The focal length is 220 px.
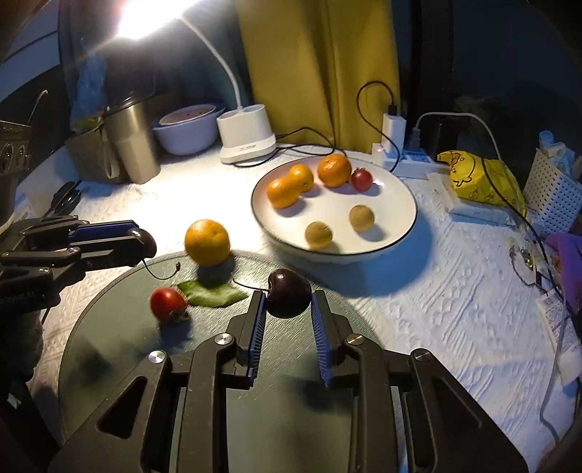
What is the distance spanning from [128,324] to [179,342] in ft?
0.206

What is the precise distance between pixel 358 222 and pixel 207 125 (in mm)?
327

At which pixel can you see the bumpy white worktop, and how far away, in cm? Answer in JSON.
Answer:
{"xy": [418, 291], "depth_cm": 17.1}

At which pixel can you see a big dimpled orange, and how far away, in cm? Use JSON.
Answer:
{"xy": [207, 242], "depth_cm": 18.1}

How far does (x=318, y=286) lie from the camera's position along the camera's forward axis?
185 mm

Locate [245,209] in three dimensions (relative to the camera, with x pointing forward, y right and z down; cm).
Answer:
(27.0, -5.2, -3.6)

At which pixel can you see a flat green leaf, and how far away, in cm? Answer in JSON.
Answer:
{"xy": [212, 294], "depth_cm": 18.1}

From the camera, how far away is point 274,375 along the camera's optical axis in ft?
0.436

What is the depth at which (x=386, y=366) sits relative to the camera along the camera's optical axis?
0.197ft

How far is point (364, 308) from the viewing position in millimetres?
167

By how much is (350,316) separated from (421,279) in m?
0.081

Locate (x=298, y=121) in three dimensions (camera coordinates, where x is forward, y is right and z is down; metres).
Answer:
(0.380, 0.020, -0.218)

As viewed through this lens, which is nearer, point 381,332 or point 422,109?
point 381,332

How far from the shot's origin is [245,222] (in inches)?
9.96

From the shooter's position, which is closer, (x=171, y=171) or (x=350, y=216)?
(x=350, y=216)

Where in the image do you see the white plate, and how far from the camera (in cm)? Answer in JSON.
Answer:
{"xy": [396, 189], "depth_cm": 24.2}

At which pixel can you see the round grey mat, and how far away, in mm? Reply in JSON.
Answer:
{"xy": [120, 345], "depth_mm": 143}

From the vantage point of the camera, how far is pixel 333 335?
0.264 ft

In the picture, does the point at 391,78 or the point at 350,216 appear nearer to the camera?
the point at 350,216

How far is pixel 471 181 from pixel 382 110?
178 millimetres

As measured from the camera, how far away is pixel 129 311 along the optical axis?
0.169m

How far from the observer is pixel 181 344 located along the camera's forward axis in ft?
0.491
